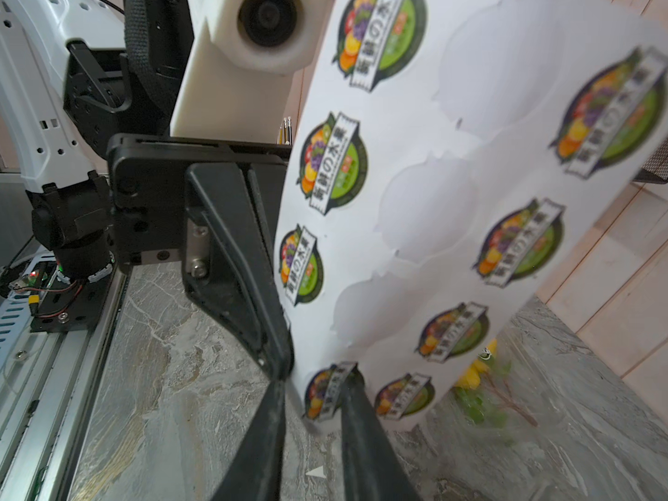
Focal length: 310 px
- What two moves in the plane at right angles to the fingers would put the TCP in line with the label at pixel (655, 63) (mm)? Count right and up as positive.
= [50, 87]
- how much sideways and how much vertical for the gripper to target the sticker at pixel (382, 28)
(Unit: mm) Count right and up as positive.
= [12, 92]
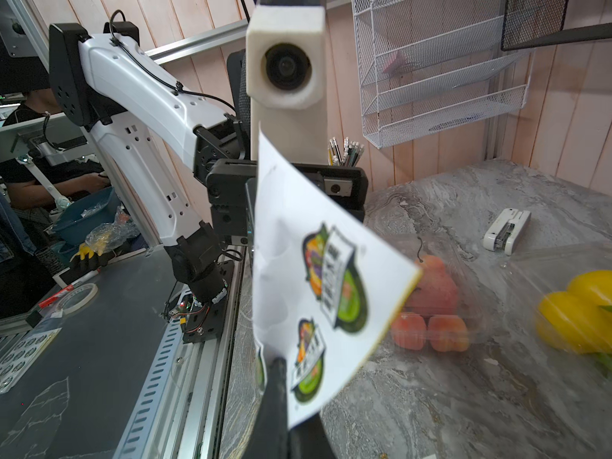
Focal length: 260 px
- What two moves in the plane at right angles to the fingers would put the TCP in line with the sticker sheet at pixel (332, 281) (mm)? Use signs: + is right and up.
= [10, 50]
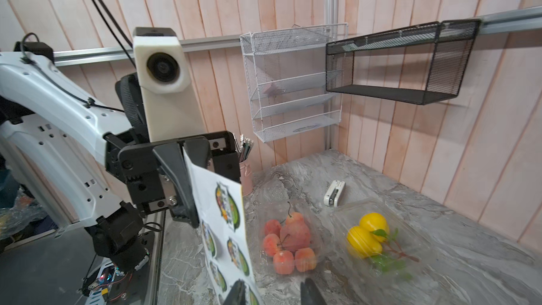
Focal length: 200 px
- What two moves in the plane at right angles to the fingers would put the TCP in line with the sticker sheet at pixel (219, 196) (mm)? Use signs: + is right and up.
= [-28, 37]
